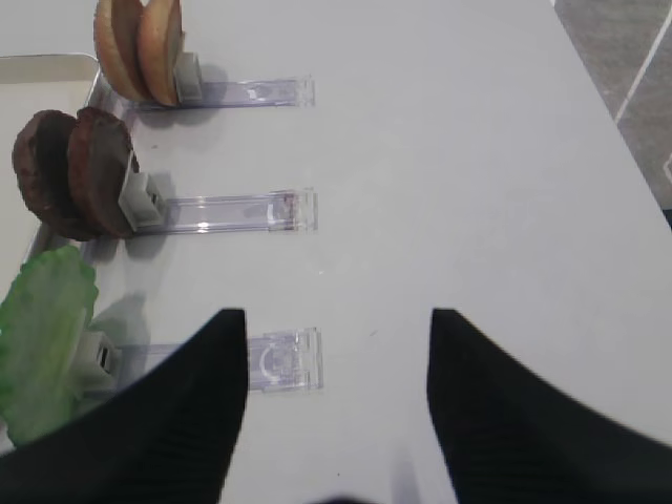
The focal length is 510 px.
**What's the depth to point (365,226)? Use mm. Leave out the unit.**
405

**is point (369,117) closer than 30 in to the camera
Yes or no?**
yes

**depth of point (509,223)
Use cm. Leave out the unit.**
41.0

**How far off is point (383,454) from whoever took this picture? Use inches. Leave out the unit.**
12.0

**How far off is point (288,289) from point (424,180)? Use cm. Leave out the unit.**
15.4

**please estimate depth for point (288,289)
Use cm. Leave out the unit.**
36.9

